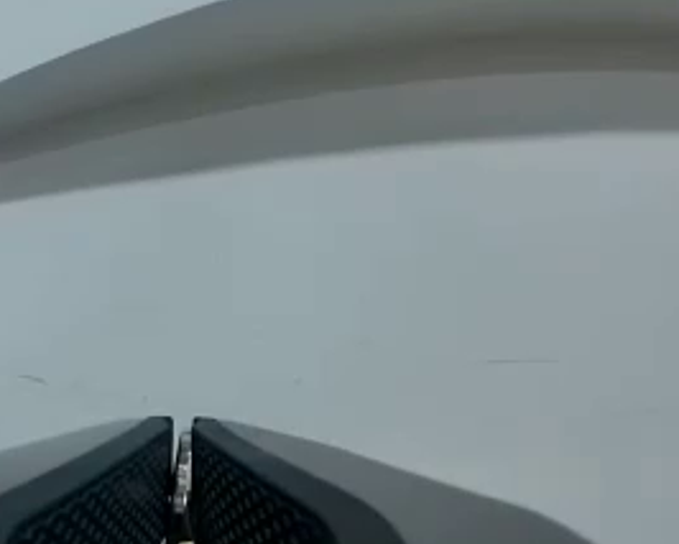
The camera's distance to the spot at x=425, y=376 comes out to 51.7cm.
distance from the spot at x=8, y=185 to the spot at x=419, y=57 is roughly 81.0cm
From the lens, the spot at x=407, y=455 is about 50.4cm away.
The camera is separated from the spot at x=335, y=302 by 53.3cm.
The spot at x=134, y=139 appears at a camera distance of 57.6cm.
